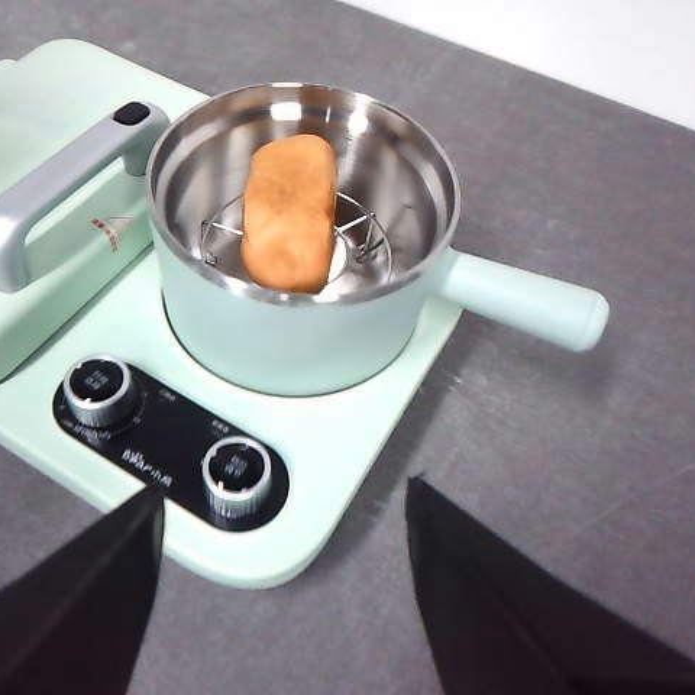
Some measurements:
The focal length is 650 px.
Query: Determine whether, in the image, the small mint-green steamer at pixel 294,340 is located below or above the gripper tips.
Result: The small mint-green steamer at pixel 294,340 appears above the gripper tips in the image.
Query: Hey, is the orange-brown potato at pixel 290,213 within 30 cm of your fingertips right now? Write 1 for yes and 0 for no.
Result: 1
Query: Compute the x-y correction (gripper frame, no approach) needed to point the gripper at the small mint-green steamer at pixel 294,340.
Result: In the gripper frame, pointing the fingers straight at the small mint-green steamer at pixel 294,340 calls for a shift of 4 mm to the right and 38 mm down.
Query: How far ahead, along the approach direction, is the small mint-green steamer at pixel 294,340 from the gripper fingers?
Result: For the fingertips to be even with the small mint-green steamer at pixel 294,340, the arm must advance 187 mm.
